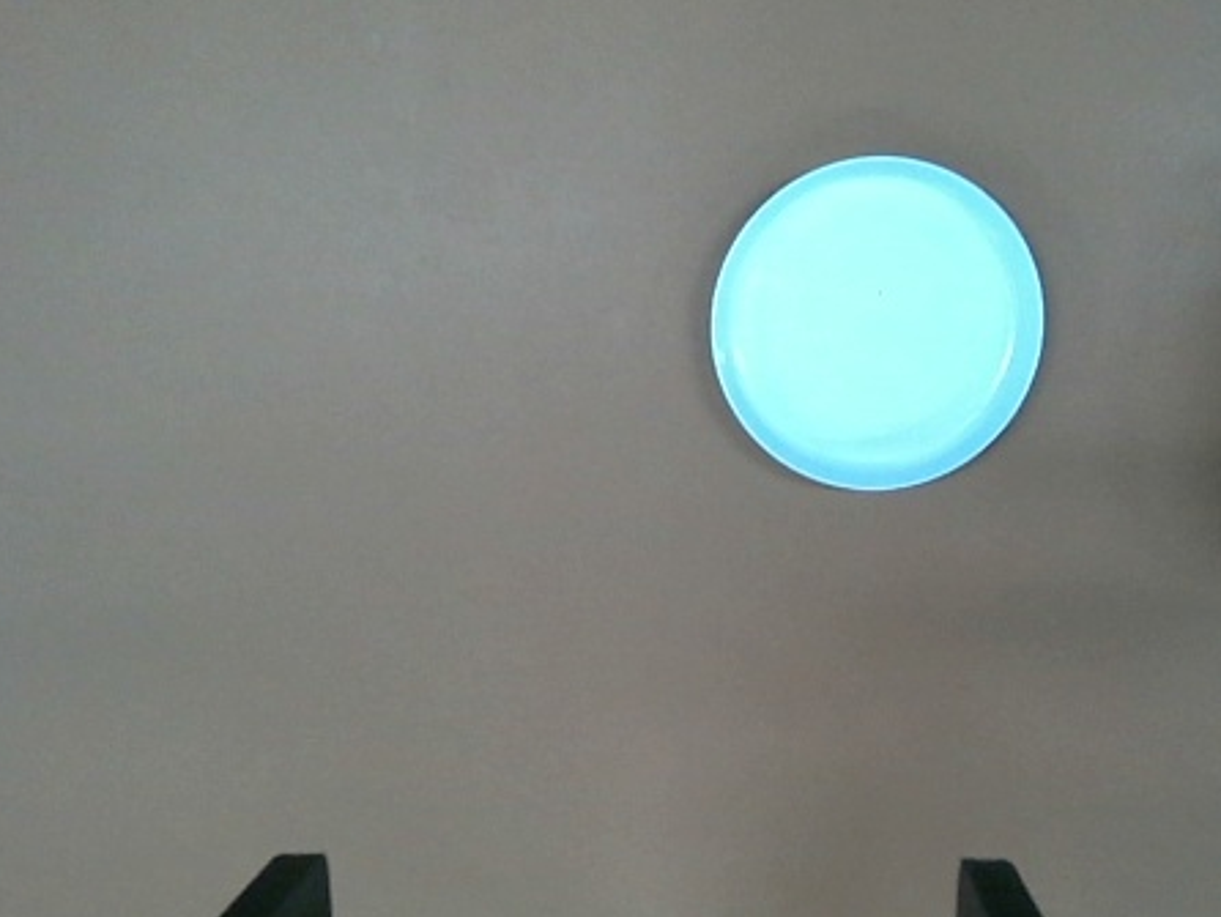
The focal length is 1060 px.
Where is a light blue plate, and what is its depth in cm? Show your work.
Location: (880, 288)
Edges: (877, 157), (877, 488)
Size in the image = 488 − 157 = 331 px
Physical size ≈ 18.4 cm
Depth = focal length × physical size / size in the image = 1060 × 18.4 / 331 = 58.9 cm
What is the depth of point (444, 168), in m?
0.61
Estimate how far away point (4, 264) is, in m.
0.64
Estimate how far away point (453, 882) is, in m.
0.70
